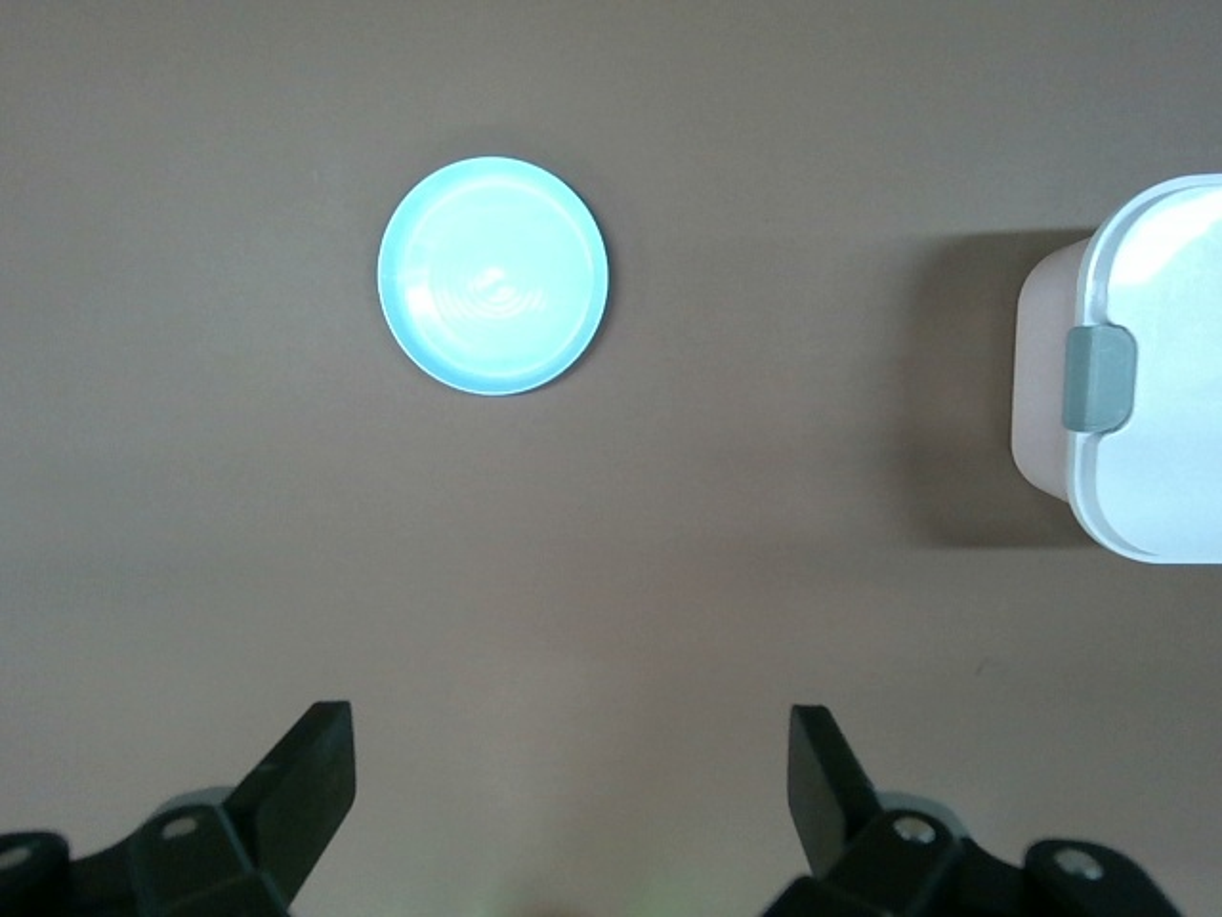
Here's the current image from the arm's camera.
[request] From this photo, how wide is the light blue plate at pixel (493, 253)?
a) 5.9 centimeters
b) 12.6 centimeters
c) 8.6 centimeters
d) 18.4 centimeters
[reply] d
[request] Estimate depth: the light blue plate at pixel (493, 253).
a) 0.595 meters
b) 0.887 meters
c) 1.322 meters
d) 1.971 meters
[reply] a
